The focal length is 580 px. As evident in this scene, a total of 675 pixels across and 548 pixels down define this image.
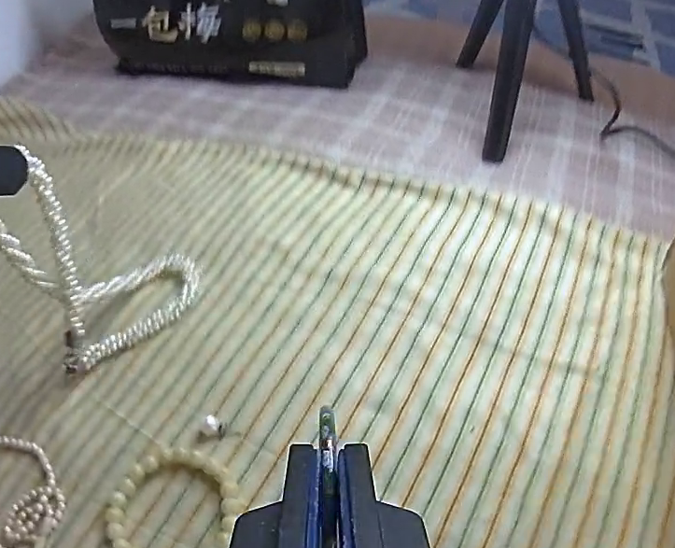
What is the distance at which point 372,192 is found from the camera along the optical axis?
35.1 cm

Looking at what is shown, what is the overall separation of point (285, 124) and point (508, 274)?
0.202m

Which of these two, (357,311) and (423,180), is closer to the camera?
(357,311)

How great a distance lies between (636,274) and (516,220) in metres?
0.076

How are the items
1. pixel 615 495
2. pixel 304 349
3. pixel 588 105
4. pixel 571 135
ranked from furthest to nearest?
pixel 588 105
pixel 571 135
pixel 304 349
pixel 615 495

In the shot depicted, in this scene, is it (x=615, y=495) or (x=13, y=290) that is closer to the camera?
(x=615, y=495)

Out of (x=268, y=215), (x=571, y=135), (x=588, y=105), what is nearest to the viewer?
(x=268, y=215)

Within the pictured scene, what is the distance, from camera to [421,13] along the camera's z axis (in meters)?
0.570

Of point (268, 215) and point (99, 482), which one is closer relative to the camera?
point (99, 482)

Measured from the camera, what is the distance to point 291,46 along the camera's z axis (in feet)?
1.406

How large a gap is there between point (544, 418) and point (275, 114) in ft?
0.957

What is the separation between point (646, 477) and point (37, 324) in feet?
1.037

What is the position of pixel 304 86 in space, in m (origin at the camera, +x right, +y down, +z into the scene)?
(-0.026, -0.153, 0.453)

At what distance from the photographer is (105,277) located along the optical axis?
1.017 ft

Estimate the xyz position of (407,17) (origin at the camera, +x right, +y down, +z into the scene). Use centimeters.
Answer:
(7.4, -27.3, 56.5)

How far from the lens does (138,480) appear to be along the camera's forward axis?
22.5 centimetres

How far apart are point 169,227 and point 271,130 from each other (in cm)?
11.3

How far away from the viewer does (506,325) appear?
0.904ft

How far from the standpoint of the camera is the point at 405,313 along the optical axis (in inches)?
11.11

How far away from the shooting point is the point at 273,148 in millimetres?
385

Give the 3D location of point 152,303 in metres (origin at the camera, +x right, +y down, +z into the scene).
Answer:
(-0.099, 0.015, 0.296)

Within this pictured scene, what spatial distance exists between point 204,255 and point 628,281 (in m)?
0.237

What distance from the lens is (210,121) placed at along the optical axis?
417 mm
